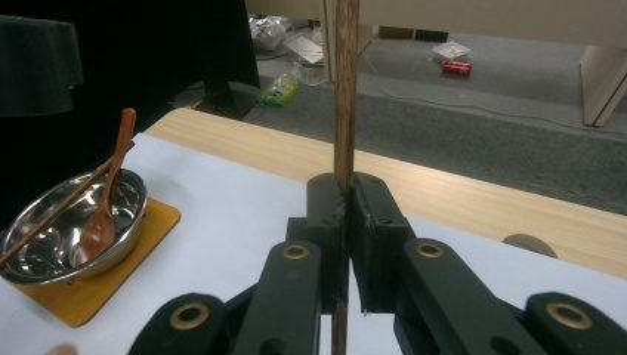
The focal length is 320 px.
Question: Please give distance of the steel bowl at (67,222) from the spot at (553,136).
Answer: 164.5 centimetres

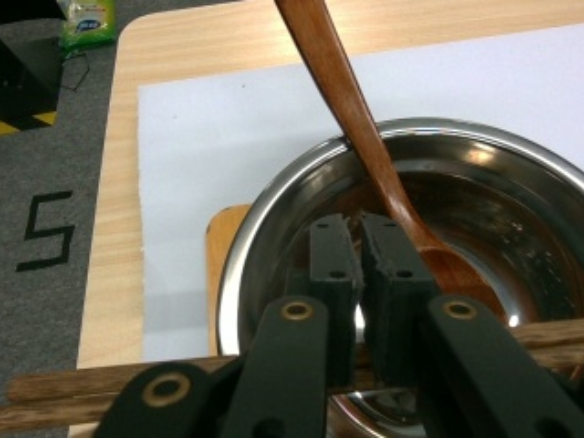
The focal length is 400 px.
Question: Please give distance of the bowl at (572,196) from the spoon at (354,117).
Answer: 7.9 centimetres

